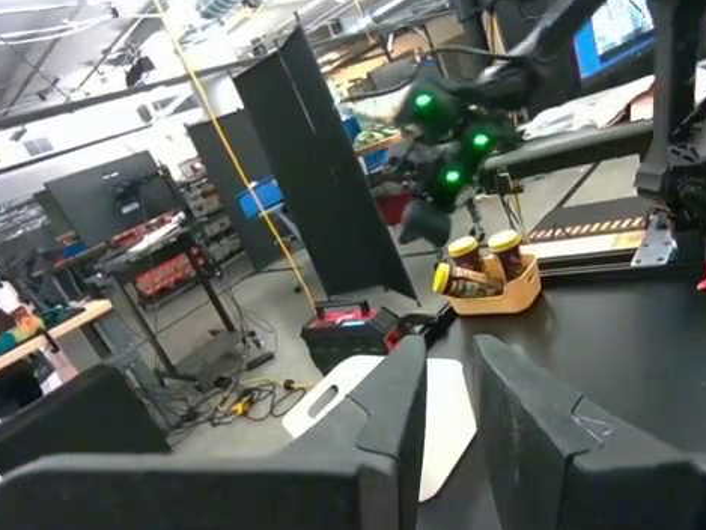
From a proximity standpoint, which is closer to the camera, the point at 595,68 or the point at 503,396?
the point at 503,396

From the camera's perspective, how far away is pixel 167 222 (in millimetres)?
3287

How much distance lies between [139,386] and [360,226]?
1577 mm

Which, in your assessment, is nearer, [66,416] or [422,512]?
[422,512]

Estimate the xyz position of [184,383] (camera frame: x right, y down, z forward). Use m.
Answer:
(-1.130, 0.802, 3.427)

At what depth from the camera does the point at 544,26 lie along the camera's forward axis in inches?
21.33

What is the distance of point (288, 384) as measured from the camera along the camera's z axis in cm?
281.7

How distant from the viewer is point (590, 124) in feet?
3.410

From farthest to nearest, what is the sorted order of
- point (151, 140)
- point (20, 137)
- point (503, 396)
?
point (151, 140)
point (20, 137)
point (503, 396)

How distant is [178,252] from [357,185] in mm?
1376

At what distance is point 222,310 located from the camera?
3669 mm

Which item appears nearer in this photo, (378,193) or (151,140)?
(378,193)

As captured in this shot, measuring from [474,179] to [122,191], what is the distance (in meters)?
2.962

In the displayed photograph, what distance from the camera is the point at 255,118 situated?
3.419 m

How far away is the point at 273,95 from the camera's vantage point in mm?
3165

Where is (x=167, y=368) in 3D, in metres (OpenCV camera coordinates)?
(-1.234, 0.696, 3.418)

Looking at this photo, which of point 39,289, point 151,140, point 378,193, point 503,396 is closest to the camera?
point 503,396

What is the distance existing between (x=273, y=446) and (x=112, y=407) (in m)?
0.833

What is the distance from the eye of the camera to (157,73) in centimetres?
551.1

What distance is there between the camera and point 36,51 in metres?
4.959

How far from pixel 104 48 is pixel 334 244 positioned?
3596mm

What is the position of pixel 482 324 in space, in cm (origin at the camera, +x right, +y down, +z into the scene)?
(20.6, 9.4, 75.6)

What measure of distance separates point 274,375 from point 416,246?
1.735 meters
